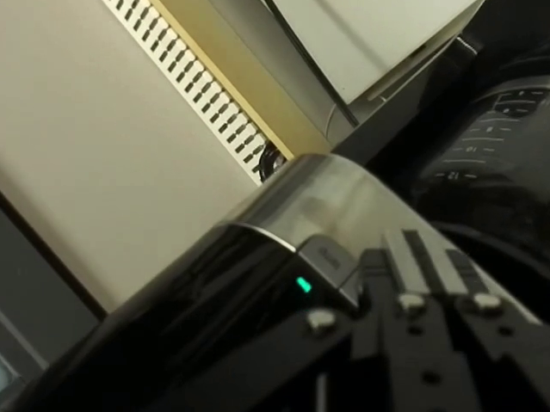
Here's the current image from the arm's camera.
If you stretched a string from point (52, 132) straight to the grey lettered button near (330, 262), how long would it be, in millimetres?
approx 459 millimeters
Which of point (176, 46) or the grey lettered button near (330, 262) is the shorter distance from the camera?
Should be the grey lettered button near (330, 262).
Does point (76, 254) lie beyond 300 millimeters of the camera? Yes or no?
yes
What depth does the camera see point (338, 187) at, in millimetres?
Looks like 202 millimeters.
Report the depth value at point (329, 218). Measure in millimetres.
192 millimeters.
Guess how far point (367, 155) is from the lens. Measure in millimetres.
Somewhere near 336 millimeters.
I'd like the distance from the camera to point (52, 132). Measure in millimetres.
Looks like 577 millimeters.
